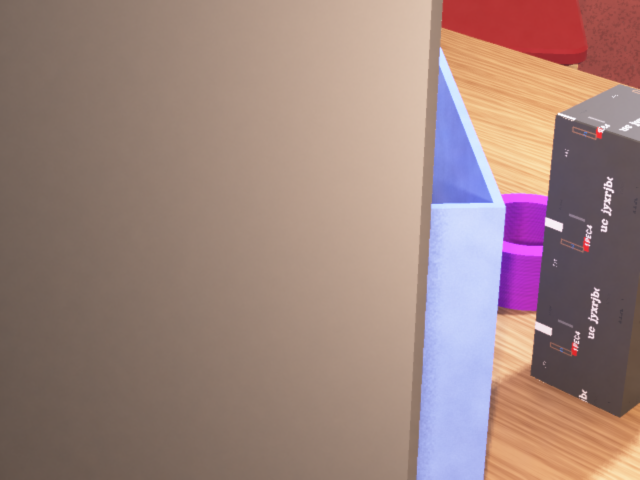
Pixel [235, 461] is at a depth of 21.6 inches.
The distance from the camera to pixel [537, 211] exceeds that to pixel [15, 347] by 22.1 inches.
In the real scene, pixel [501, 343] and pixel [639, 326] are separated by 5.3 inches, point to point.
